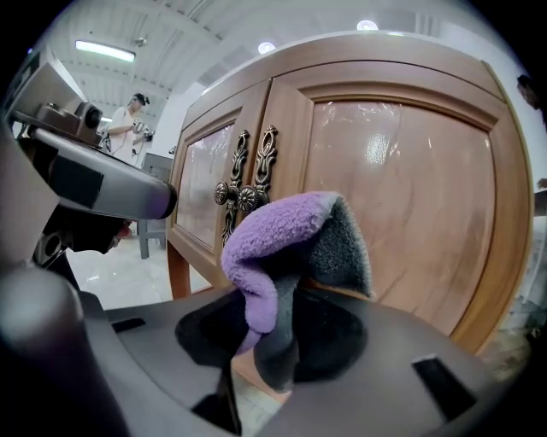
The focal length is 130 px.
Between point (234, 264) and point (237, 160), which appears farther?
point (237, 160)

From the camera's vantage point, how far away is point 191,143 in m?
0.221

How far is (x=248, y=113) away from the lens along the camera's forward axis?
12.3cm

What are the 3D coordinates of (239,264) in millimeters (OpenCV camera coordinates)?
(-19, 24, 70)

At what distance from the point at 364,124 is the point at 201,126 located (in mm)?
255

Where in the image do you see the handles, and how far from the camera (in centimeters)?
[244, 192], 10.1 centimeters

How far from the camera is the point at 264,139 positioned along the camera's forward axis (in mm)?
107

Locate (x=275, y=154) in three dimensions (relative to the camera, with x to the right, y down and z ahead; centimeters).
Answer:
(0.2, -5.7, 10.4)

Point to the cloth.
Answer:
[282, 239]

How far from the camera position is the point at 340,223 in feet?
0.218

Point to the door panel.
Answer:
[410,187]

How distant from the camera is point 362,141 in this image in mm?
75

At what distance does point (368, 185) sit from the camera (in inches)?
3.01

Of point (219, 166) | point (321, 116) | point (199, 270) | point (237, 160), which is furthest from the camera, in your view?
point (199, 270)

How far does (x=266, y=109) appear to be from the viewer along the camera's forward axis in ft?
0.357

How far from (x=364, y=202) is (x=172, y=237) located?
0.354 m

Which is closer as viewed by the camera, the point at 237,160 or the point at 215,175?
the point at 237,160

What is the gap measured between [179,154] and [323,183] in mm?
318

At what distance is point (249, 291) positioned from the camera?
6.9 centimetres

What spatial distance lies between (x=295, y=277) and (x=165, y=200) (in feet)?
0.333
